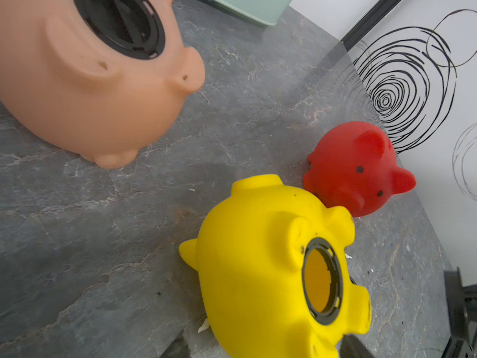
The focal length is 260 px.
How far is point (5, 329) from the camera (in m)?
0.13
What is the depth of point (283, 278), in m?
0.13
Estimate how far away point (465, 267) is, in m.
0.63
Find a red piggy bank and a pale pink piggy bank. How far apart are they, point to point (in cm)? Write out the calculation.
Red piggy bank: pixel (352, 169), depth ≈ 28.4 cm
Pale pink piggy bank: pixel (57, 77), depth ≈ 11.1 cm
Offset in the image plane ≈ 18.8 cm
Depth offset = 28.4 - 11.1 = 17.3 cm
Total distance = √(offset in the image plane² + depth offset²) = √(18.8² + 17.3²) = 25.5 cm
